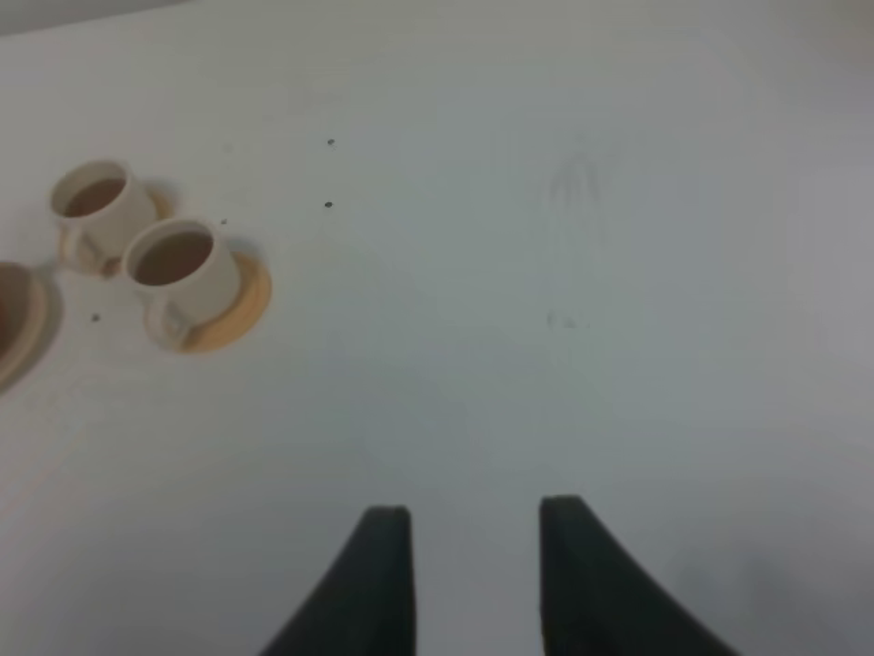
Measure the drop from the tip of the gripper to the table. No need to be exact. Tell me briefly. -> The tips are 25 cm up.
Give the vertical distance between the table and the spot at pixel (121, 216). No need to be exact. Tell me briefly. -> It's 4 cm up.
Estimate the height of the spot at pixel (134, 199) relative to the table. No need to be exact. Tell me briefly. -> Its height is 4 cm.
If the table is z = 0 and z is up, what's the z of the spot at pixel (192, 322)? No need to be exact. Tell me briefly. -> It's 2 cm up.
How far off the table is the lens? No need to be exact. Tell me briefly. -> It's 36 cm up.
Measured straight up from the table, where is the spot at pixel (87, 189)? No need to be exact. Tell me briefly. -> It's 4 cm up.
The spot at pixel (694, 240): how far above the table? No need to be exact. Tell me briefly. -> Its height is 0 cm.
